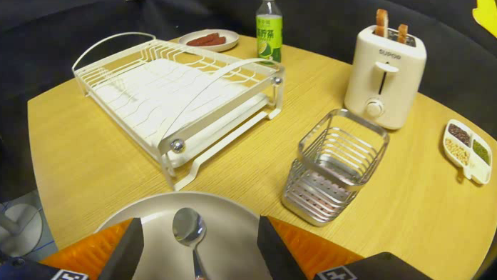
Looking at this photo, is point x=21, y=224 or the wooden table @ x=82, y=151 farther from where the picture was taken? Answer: Point x=21, y=224.
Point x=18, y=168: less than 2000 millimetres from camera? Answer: Yes.
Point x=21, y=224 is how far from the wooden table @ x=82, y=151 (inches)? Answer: ~55.1 inches.
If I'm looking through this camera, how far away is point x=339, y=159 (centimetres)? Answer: ~30.5 centimetres.
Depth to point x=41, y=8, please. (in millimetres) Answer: ~526 millimetres.
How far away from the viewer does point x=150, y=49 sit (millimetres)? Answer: ~542 millimetres.
